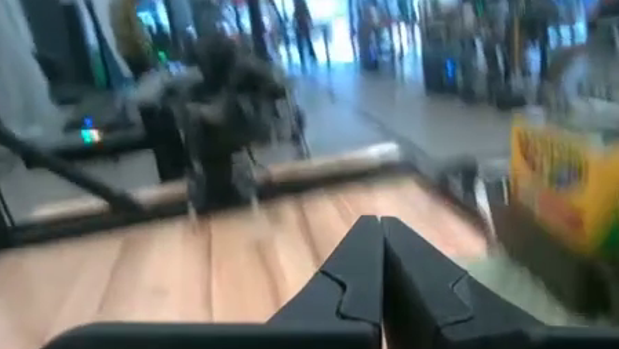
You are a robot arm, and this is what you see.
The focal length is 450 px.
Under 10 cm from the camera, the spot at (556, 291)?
nope
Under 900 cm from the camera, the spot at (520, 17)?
yep
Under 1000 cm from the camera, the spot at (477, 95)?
yep
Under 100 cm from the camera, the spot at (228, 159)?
yep
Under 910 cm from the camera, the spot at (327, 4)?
yep
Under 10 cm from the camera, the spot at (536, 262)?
nope
